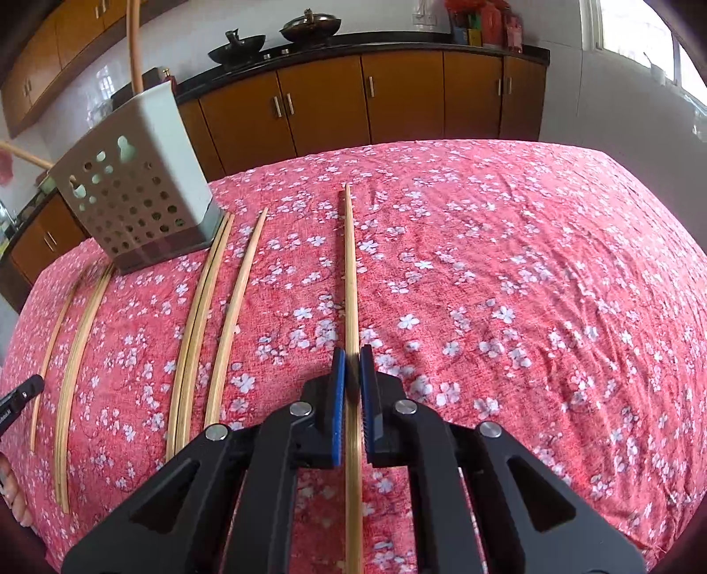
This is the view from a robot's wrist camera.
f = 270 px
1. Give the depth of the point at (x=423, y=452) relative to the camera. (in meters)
0.056 m
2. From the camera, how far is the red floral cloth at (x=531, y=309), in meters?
0.137 m
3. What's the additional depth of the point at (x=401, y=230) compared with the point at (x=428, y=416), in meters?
0.126 m
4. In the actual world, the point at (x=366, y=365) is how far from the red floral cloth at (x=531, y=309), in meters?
0.109 m
